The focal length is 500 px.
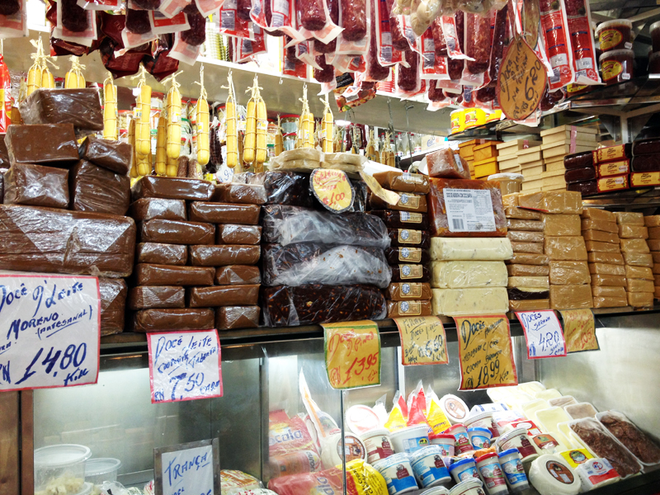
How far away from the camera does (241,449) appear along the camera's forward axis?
163 centimetres

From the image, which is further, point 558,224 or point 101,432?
point 558,224

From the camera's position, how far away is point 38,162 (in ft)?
4.11

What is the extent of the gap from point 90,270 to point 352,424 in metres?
1.37

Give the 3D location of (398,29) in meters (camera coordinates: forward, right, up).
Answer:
(1.99, 0.27, 0.87)

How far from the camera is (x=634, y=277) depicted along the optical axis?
2.30 meters

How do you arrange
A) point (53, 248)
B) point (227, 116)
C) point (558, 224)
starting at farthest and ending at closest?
point (227, 116) → point (558, 224) → point (53, 248)

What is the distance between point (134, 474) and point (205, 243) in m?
0.79

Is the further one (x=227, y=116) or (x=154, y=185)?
(x=227, y=116)

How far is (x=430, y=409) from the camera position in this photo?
2.39m

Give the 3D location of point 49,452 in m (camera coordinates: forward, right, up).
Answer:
(1.34, -0.75, -0.55)

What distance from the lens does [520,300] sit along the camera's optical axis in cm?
202

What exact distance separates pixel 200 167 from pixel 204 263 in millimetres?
1740

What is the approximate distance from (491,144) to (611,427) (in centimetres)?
202

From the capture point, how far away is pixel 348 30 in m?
1.85

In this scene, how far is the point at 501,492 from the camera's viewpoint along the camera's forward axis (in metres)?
1.99

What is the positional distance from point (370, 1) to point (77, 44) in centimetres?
114

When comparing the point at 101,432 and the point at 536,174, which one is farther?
the point at 536,174

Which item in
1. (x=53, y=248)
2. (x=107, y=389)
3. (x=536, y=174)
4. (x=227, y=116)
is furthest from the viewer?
(x=536, y=174)

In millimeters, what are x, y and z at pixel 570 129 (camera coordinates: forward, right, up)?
(3203, 1544, 760)

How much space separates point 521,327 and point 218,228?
1.28 meters

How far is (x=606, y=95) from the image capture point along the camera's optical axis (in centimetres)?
266

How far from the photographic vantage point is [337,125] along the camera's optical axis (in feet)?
12.5
